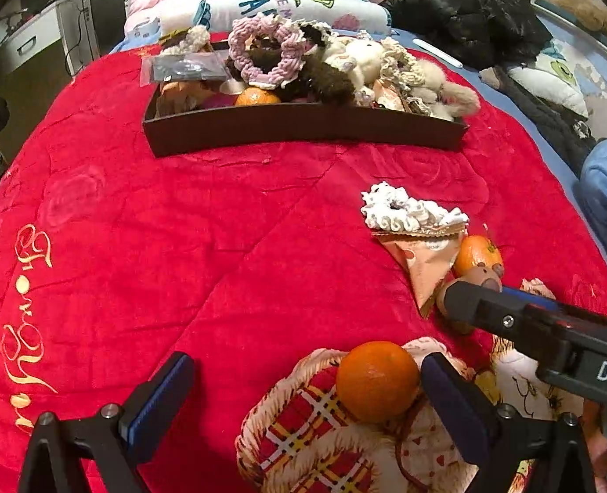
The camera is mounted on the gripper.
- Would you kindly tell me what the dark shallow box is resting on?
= The red quilted cover.
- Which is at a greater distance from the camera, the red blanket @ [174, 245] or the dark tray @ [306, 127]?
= dark tray
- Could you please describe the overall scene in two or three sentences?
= A red quilted cover with gold lettering is spread out, and a dark shallow box filled with scrunchies, small plush-looking items and an orange fruit sits toward the back. Closer to the camera are more orange fruits, a white ruffled scrunchie and a patterned fabric item with a braided-looking edge. Black gripper jaws reach in from the bottom and right, and other fabric items lie in the background.
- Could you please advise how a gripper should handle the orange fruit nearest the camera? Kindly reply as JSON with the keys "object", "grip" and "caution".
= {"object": "orange fruit nearest the camera", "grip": "close the jaws gently on opposite sides around its middle", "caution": "use light force to avoid bruising it, and avoid pinching the fabric beneath"}
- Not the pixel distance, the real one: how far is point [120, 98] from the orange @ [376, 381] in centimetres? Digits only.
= 40.7
